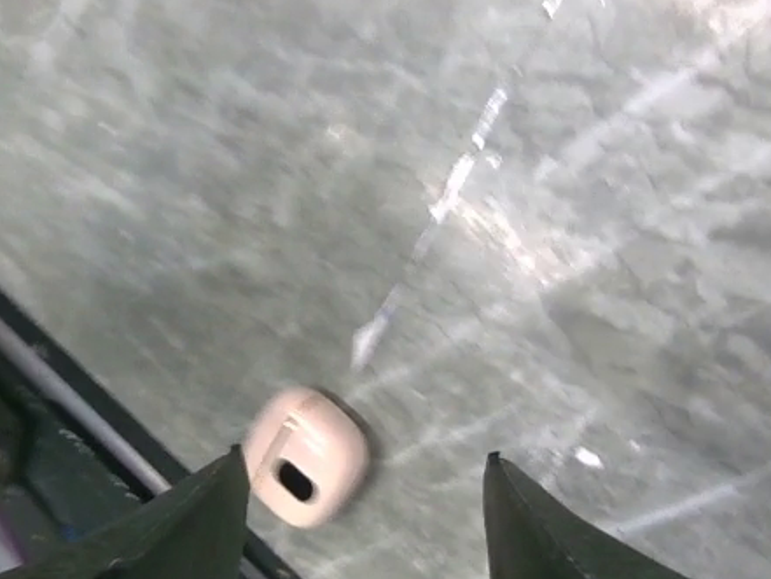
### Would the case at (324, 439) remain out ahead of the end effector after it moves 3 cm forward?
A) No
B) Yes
B

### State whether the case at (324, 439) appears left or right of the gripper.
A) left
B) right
A

